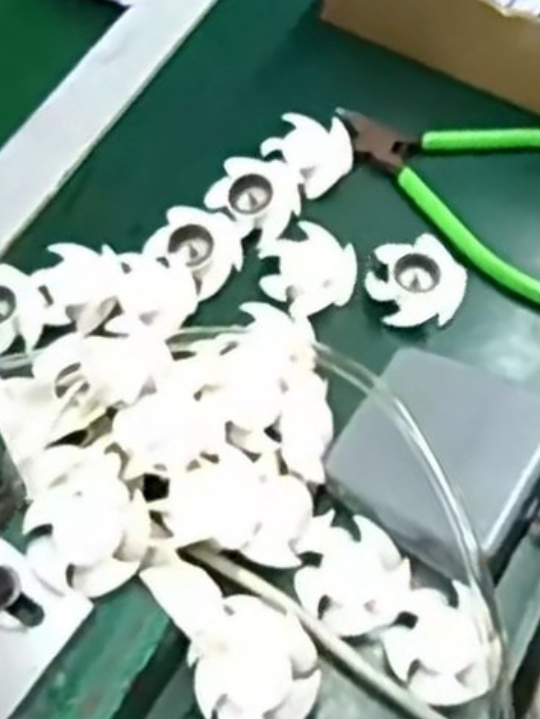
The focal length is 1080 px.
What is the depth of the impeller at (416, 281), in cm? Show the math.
Endpoints: (363, 281), (468, 281)
True span ≈ 5.0 cm
Span in pixels = 468 - 363 = 105 px
Depth = focal length × true span / span in pixels = 1080 × 5.0 / 105 = 51.4 cm
